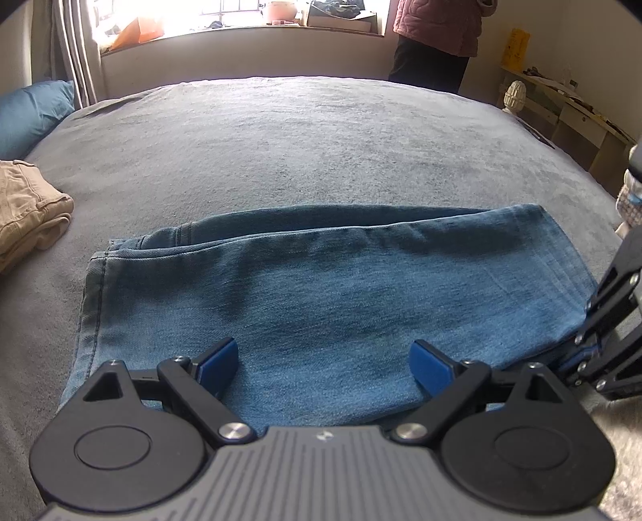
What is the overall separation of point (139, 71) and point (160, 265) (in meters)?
1.51

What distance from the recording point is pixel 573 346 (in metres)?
0.17

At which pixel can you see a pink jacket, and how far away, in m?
(437, 36), 0.896 m

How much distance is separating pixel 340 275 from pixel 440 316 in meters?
0.07

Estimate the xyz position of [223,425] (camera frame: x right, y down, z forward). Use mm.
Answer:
(-25, 38, 65)

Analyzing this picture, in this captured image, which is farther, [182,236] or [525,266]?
[525,266]

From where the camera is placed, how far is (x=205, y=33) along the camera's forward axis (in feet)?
3.15

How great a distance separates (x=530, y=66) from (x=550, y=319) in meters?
1.81

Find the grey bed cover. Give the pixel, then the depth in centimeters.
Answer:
(280, 132), 38.4 centimeters

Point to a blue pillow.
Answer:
(31,112)

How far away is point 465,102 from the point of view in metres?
0.70

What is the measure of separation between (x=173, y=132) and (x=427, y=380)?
0.46 metres

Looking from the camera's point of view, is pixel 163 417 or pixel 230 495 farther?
pixel 163 417

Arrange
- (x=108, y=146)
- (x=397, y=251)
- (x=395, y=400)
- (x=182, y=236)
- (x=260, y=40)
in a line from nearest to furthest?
1. (x=395, y=400)
2. (x=182, y=236)
3. (x=397, y=251)
4. (x=108, y=146)
5. (x=260, y=40)

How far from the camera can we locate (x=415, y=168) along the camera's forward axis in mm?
352

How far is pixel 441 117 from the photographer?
0.54 meters

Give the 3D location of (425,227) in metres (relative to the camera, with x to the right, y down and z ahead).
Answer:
(0.080, -0.037, 0.224)

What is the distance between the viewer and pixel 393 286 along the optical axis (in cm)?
18.8

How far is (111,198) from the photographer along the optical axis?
0.27 meters

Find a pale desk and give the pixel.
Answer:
[569, 108]

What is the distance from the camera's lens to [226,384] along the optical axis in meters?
0.13
